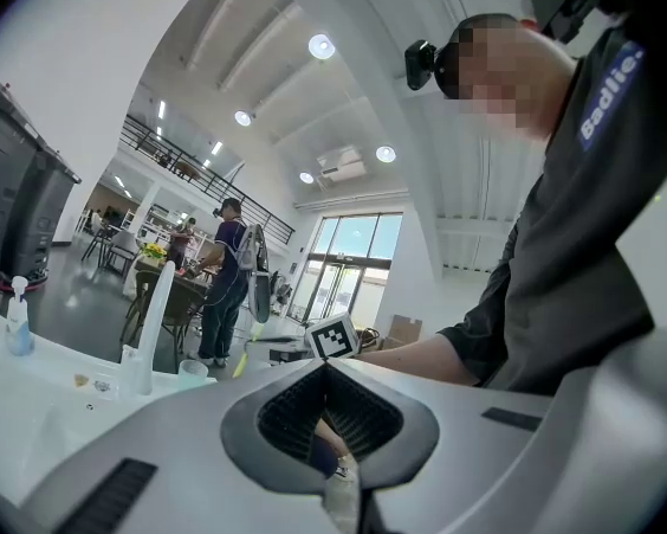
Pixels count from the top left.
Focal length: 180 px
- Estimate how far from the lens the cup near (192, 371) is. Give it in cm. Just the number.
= 35.0
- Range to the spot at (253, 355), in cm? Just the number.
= 27.1
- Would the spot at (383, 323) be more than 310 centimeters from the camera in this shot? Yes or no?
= Yes
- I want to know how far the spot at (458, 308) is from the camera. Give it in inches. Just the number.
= 134.2
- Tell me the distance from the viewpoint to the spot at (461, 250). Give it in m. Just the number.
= 2.956
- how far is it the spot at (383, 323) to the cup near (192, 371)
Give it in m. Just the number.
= 4.271
